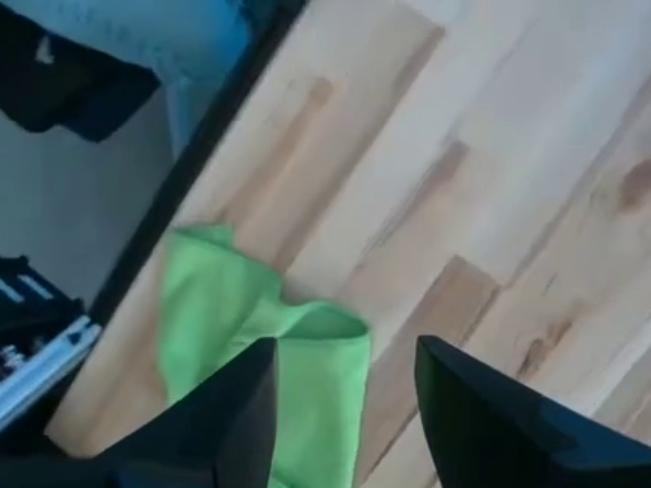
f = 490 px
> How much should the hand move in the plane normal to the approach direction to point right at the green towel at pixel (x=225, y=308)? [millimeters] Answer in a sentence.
To line the gripper up with the green towel at pixel (x=225, y=308) in its own frame, it should move 64 mm left and 90 mm down.
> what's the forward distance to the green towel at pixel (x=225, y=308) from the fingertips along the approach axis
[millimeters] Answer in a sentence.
The remaining forward travel before the fingers are even with the green towel at pixel (x=225, y=308) is 222 mm.
